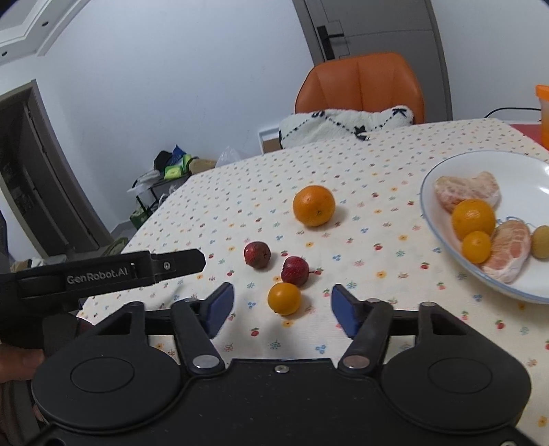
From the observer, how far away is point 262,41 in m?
1.332

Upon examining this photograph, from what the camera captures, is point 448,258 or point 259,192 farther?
point 259,192

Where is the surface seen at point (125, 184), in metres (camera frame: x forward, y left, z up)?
(2.133, 1.514, 0.415)

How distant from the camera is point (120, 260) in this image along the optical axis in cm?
11.5

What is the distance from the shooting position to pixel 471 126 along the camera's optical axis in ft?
1.191

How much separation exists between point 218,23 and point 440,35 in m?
1.457

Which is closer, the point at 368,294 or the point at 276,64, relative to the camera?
the point at 368,294

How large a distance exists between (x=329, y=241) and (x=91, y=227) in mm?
2948

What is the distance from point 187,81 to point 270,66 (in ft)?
1.985

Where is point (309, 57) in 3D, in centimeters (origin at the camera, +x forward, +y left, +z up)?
(136.6, -17.4, 107.6)

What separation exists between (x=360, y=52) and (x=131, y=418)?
1763 mm

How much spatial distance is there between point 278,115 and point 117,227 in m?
2.125

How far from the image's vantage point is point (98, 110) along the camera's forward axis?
1683 mm

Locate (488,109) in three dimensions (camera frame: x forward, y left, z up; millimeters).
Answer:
(908, -1079, 616)

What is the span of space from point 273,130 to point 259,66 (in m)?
0.465

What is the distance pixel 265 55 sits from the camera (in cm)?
139.1

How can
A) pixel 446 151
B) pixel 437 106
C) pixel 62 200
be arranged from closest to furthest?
pixel 446 151
pixel 437 106
pixel 62 200

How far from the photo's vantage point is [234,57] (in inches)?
55.60

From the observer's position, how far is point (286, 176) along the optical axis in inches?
15.79

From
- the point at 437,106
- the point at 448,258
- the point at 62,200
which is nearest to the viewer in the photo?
the point at 448,258

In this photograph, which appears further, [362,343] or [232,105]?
[232,105]

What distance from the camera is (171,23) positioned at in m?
1.255

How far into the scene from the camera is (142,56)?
1.403 metres
